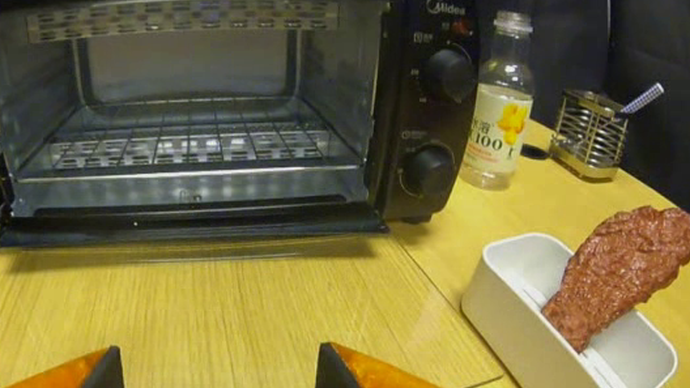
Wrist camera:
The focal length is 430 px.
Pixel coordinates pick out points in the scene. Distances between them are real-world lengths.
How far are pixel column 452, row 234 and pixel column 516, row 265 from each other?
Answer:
0.074m.
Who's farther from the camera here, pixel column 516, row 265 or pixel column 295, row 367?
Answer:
Pixel column 516, row 265.
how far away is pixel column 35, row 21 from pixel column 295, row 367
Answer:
0.246m.
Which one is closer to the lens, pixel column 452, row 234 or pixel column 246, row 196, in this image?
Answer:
Pixel column 246, row 196.
